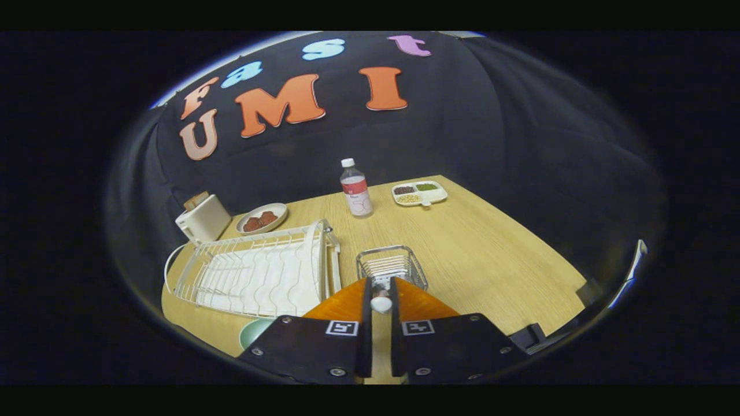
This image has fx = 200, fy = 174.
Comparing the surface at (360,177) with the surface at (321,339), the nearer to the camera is the surface at (321,339).
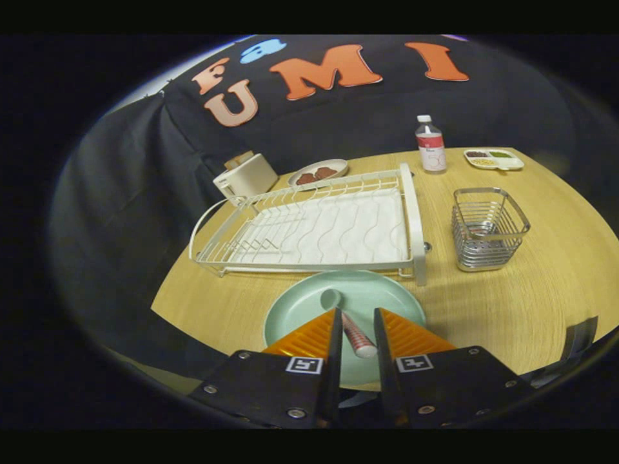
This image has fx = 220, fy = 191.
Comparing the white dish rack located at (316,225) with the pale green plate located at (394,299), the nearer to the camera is the pale green plate.
